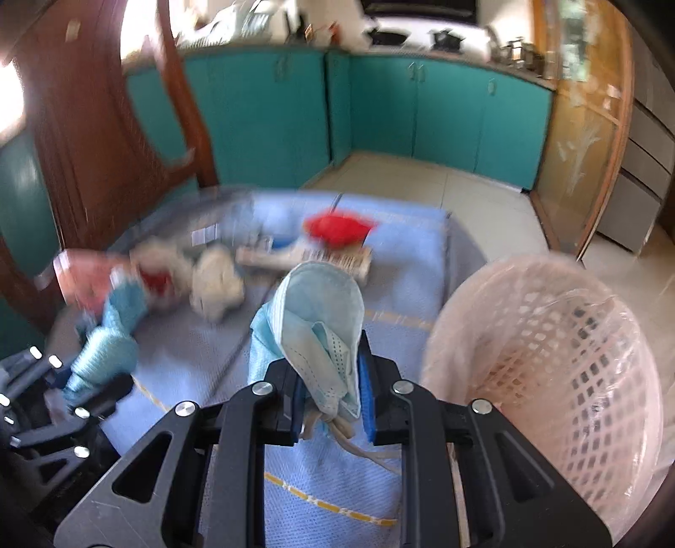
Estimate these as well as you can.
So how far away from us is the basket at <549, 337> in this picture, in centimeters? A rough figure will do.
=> Somewhere near 21cm.
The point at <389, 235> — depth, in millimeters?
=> Approximately 306mm.
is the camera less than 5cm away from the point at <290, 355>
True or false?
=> False.
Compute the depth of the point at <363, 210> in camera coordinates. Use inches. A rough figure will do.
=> Looks like 14in.
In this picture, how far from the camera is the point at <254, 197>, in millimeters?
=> 415mm or so.
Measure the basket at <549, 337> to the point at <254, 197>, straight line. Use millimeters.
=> Best guess: 474mm.
